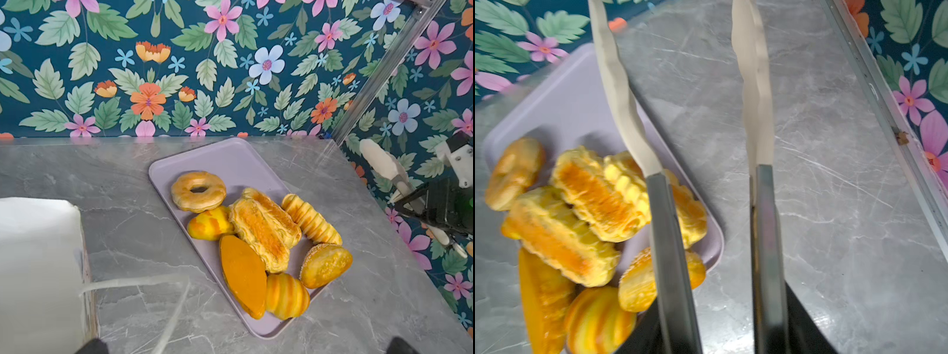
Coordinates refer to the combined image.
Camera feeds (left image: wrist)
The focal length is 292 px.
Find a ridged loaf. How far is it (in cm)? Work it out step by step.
Location: (311, 221)
Endpoints: (285, 197), (332, 244)
Span in the image = √((332 - 285)² + (244 - 197)²) = 66 px
Real span ≈ 12.7 cm
Depth = focal length · real span / span in the image = 292 · 12.7 / 66 = 56.2 cm
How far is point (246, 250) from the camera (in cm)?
48.8
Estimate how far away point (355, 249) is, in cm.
65.4
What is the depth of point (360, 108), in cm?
86.8
